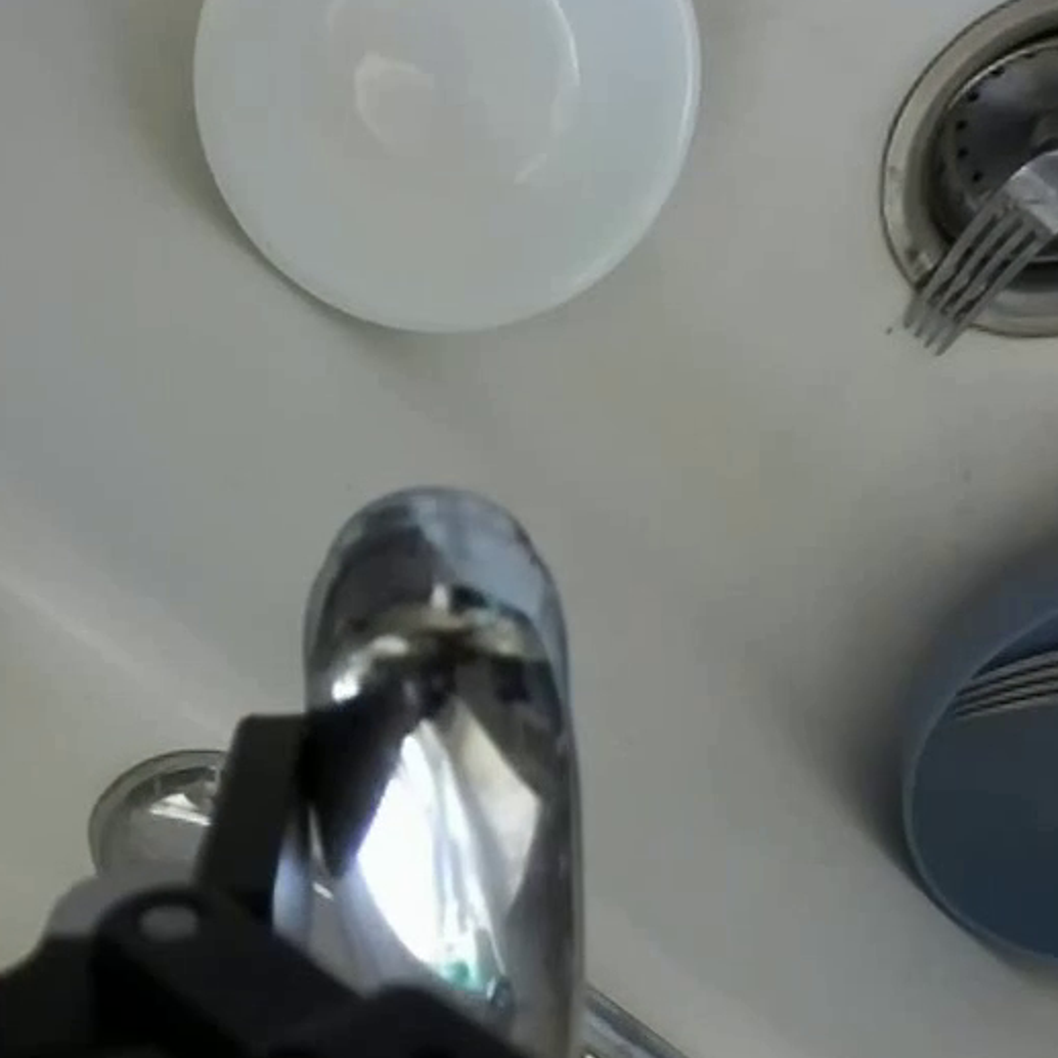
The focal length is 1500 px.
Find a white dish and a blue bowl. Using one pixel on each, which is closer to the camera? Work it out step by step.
White dish: pixel (445, 31), depth: about 40.8 cm
Blue bowl: pixel (1009, 809), depth: about 54.2 cm
Compare the depths: 40.8 < 54.2
Answer: white dish
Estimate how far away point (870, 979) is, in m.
0.508
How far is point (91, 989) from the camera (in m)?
0.112
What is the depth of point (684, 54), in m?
0.406
